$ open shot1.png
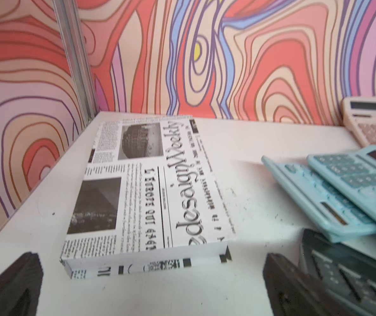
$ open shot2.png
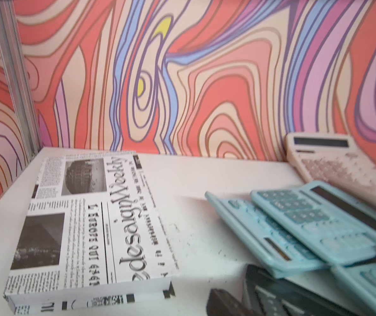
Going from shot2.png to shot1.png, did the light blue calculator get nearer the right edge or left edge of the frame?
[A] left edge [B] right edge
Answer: B
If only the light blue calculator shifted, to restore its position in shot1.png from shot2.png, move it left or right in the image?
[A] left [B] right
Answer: B
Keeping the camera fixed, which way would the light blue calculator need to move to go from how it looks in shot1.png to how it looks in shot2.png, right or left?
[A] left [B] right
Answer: A
